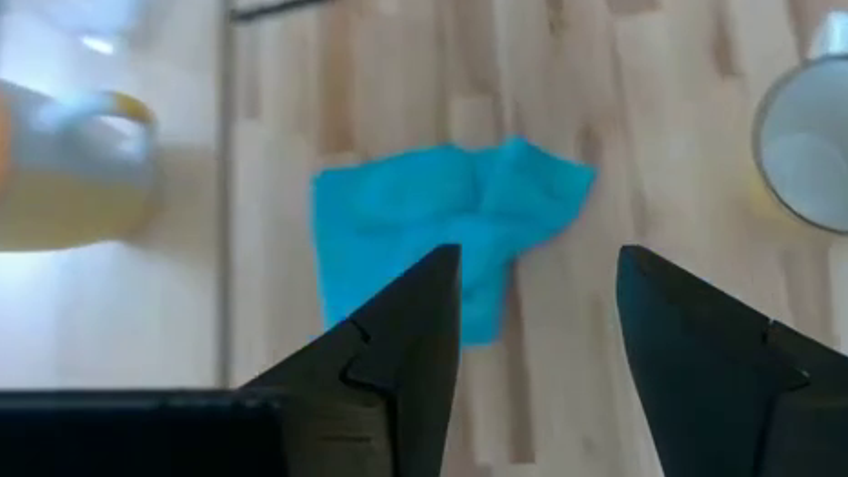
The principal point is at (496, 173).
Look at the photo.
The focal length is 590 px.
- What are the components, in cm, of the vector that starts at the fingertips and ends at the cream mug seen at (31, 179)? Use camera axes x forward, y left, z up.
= (16.7, 23.0, 1.6)
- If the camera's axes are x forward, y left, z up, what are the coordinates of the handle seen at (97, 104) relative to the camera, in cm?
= (31.1, 21.2, 3.6)
